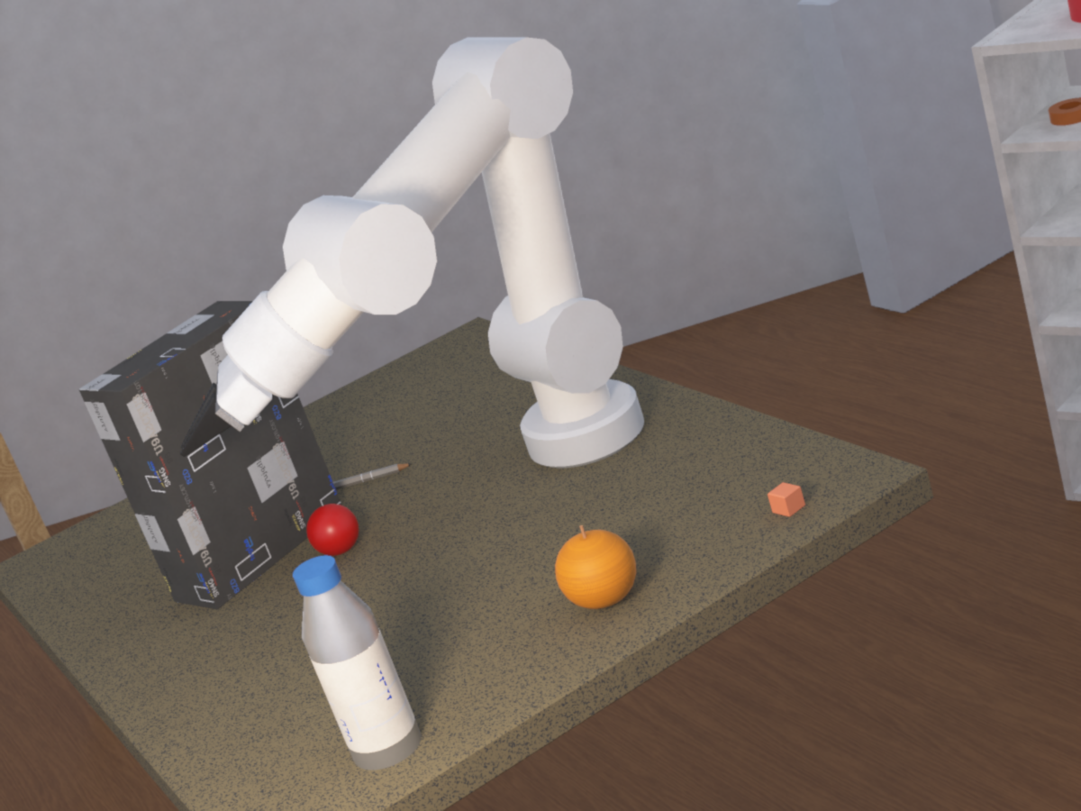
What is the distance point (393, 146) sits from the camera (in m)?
3.817

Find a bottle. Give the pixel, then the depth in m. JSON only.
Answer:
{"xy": [355, 668], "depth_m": 1.200}

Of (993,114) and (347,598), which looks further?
(993,114)

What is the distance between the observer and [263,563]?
1.566 meters

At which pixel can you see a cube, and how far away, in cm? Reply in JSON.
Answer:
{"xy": [786, 499], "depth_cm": 136.9}

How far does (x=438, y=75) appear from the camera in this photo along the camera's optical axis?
1.504 m

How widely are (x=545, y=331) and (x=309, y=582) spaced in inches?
16.21

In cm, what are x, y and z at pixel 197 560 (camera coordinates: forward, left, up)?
(151.1, 29.2, -13.2)

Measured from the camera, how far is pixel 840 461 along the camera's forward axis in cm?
143.0

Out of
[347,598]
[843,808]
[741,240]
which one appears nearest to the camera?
[347,598]

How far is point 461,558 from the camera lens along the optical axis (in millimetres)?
1479

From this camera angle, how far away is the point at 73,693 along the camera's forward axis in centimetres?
332.5

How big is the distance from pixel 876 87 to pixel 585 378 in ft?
7.232

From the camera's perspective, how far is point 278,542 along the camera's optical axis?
1.579 m

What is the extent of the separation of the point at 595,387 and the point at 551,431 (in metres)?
0.057

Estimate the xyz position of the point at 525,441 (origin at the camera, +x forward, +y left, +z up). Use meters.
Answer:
(1.597, 0.013, -0.033)

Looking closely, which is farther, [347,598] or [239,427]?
[239,427]

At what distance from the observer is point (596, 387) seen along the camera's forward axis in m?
1.552

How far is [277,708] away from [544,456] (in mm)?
356
